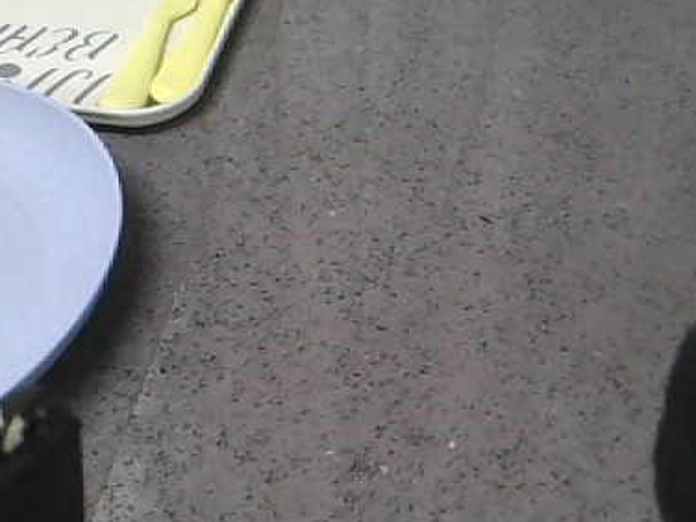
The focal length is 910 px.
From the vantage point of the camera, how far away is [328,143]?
1.433 ft

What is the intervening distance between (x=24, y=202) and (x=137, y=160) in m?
0.06

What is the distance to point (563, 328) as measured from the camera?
35.9 cm

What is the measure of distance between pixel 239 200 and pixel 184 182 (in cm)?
3.0

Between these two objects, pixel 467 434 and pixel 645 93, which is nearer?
pixel 467 434

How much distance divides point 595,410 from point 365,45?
250 millimetres

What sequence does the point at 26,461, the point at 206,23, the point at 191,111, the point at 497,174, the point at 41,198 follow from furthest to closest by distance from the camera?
the point at 206,23 > the point at 191,111 > the point at 497,174 > the point at 41,198 > the point at 26,461

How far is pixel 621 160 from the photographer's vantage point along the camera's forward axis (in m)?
0.43

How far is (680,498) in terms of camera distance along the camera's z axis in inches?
4.41

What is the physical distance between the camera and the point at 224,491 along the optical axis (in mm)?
310

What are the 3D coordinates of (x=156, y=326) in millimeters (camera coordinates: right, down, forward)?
(-75, 25, 358)

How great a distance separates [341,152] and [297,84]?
0.06m

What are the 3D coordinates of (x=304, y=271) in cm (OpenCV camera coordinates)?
(-1.8, 0.4, 37.9)

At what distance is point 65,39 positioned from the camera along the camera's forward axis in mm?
492

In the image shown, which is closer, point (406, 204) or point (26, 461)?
point (26, 461)

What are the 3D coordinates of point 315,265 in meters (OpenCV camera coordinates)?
(-0.014, 0.002, 0.381)

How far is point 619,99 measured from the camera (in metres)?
0.46

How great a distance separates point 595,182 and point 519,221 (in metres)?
0.05

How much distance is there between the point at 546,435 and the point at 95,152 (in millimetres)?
215

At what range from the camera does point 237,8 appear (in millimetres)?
498

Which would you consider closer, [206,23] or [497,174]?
[497,174]

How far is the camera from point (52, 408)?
0.11m

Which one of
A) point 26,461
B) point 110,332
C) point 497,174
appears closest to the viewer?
point 26,461
